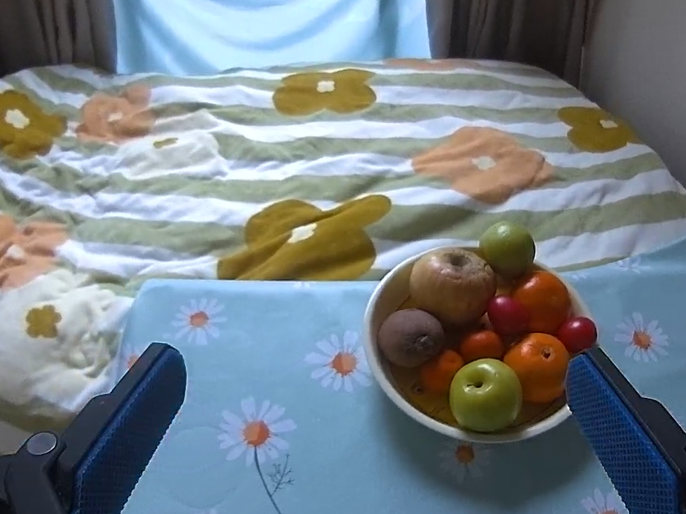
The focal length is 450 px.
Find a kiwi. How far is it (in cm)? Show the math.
Pixel: (411, 338)
Edges: (384, 355), (435, 318)
Size in the image = sqrt((435 - 384)**2 + (355 - 318)**2) = 63 px
Physical size ~ 4.8 cm
Distance = focal length * physical size / size in the image = 450 * 4.8 / 63 = 34.3 cm
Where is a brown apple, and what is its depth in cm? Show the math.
Pixel: (452, 281)
Edges: (415, 262), (487, 302)
Size in the image = sqrt((487 - 415)**2 + (302 - 262)**2) = 82 px
Physical size ~ 6.9 cm
Distance = focal length * physical size / size in the image = 450 * 6.9 / 82 = 37.9 cm
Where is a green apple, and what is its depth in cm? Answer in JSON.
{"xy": [484, 390], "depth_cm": 28.6}
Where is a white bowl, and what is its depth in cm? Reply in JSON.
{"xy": [390, 291], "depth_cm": 39.6}
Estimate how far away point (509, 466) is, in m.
0.30
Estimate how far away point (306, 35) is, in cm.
148.9
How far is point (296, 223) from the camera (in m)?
0.77
